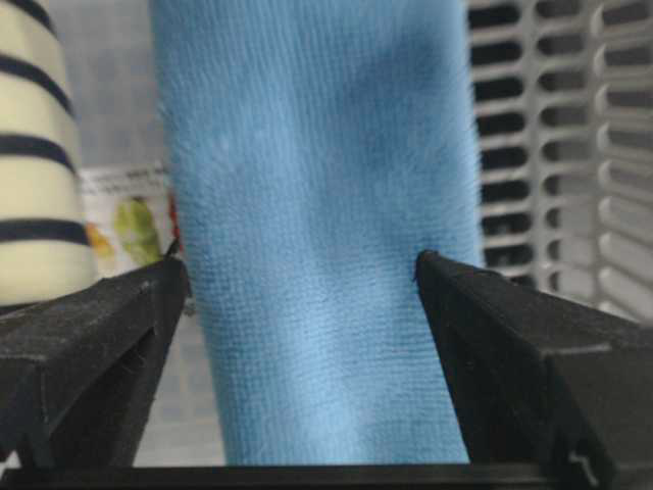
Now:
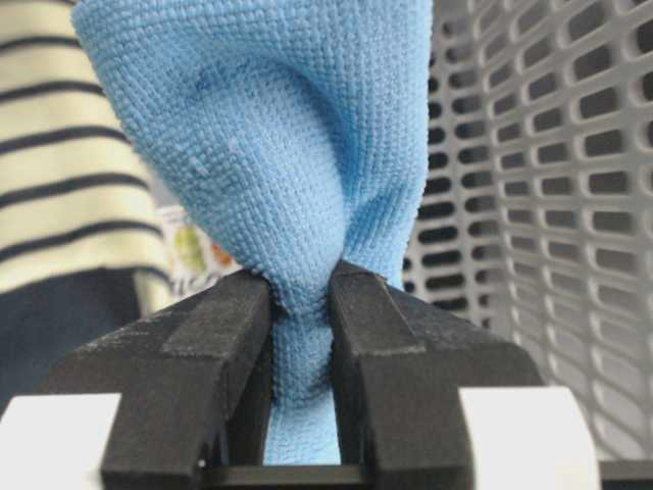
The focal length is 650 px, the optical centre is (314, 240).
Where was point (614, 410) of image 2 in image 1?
out of view
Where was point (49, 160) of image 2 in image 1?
out of view
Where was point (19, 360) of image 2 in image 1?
out of view
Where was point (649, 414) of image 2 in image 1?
out of view
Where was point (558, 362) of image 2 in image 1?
out of view
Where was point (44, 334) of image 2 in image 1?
out of view
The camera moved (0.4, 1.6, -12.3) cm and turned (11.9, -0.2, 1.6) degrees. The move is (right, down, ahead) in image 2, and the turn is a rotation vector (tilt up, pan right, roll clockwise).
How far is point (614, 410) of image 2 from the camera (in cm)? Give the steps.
In image 1: out of view, so can't triangulate
Estimated depth: about 27.8 cm
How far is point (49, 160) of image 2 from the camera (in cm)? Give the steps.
In image 1: out of view, so can't triangulate
Estimated depth: about 24.7 cm
